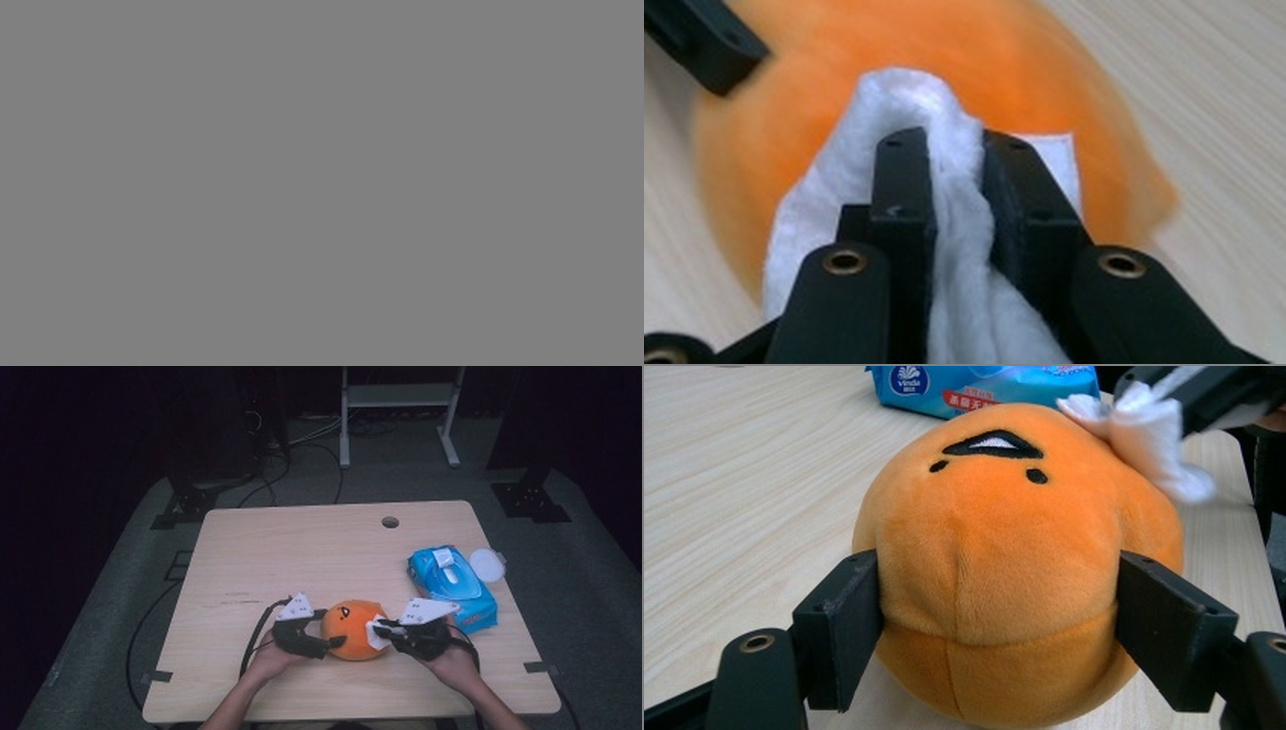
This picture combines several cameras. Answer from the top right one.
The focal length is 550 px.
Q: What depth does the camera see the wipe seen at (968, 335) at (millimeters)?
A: ~71 mm
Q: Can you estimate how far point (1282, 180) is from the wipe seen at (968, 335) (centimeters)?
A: ~22.3 cm
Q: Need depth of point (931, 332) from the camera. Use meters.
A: ~0.076 m
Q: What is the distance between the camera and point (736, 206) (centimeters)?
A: ~10.4 cm
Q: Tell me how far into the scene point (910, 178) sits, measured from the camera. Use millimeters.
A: ~81 mm
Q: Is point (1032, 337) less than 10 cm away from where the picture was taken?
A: yes
